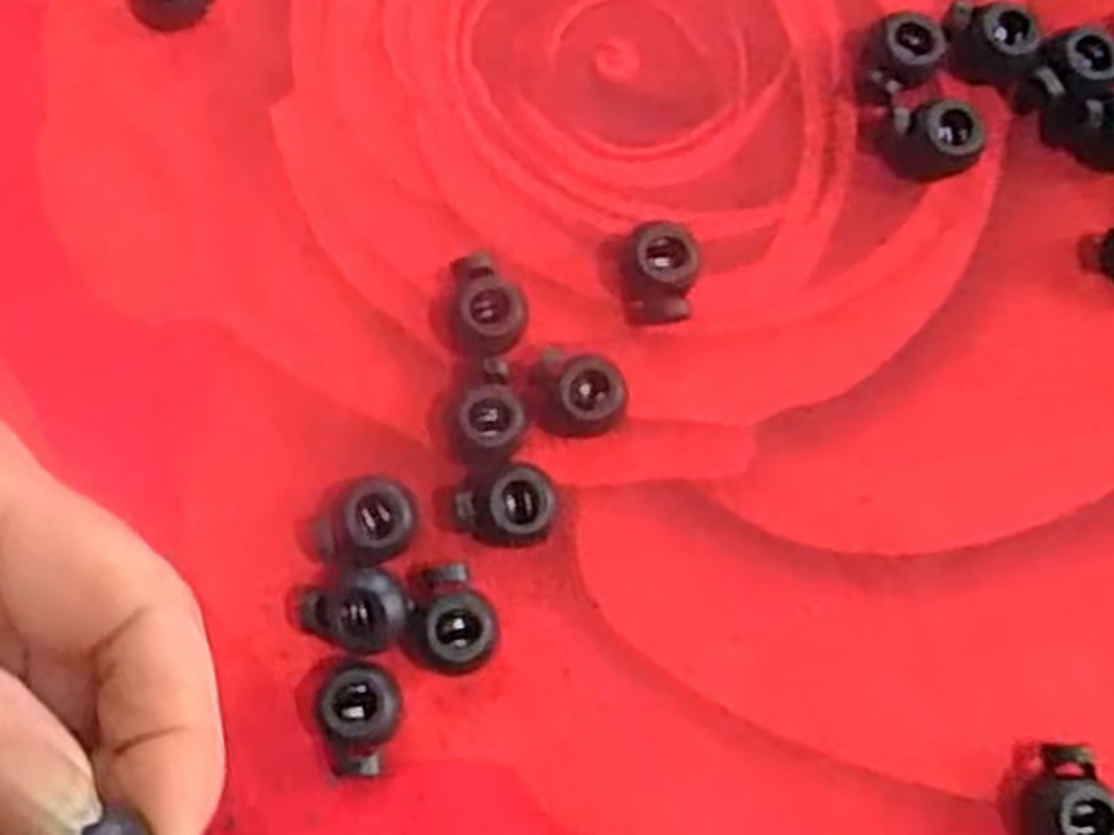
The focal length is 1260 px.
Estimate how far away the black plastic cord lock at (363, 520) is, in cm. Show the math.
Edge pixels: (309, 528), (417, 528)
Real size ≈ 2.0 cm
Size in the image = 417 - 309 = 108 px
Depth = focal length × real size / size in the image = 1260 × 2.0 / 108 = 23.3 cm
